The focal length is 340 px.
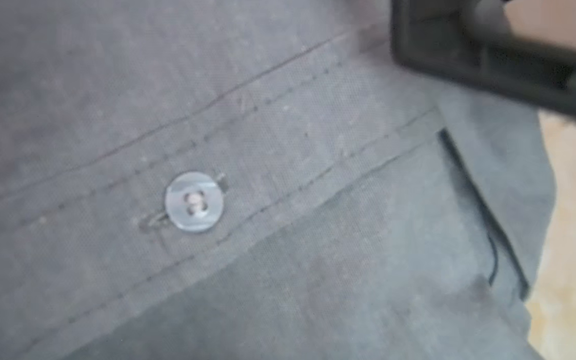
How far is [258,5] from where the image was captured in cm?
9.8

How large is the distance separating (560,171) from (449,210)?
0.211ft

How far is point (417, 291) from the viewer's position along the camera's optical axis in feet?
0.350

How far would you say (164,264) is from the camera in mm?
84

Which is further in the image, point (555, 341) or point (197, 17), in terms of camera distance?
point (555, 341)

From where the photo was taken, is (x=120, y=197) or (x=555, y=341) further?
(x=555, y=341)

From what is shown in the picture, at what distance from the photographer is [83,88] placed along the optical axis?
0.083 m

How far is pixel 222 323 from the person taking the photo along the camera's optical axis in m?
0.089

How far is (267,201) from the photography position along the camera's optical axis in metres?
0.091

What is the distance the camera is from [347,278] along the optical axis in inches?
3.87

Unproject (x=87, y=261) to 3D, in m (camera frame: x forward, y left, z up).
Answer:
(0.078, 0.047, -0.018)

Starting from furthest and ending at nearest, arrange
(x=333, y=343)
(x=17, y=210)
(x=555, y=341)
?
(x=555, y=341) > (x=333, y=343) > (x=17, y=210)

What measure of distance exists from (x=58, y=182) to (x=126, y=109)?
0.073 feet

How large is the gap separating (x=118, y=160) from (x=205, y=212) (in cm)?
2.4

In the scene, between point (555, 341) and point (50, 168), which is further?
point (555, 341)

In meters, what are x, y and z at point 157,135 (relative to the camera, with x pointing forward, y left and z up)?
(0.087, 0.033, 0.010)

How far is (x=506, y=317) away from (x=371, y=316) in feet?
0.184

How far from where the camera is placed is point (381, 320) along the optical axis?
0.101m

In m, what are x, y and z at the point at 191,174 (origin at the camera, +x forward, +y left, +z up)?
(0.088, 0.025, 0.001)

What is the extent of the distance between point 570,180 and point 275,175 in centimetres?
12.8

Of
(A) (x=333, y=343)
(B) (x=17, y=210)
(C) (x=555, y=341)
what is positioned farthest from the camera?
(C) (x=555, y=341)

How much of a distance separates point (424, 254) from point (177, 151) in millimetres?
80

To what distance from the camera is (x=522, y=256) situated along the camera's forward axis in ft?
0.415
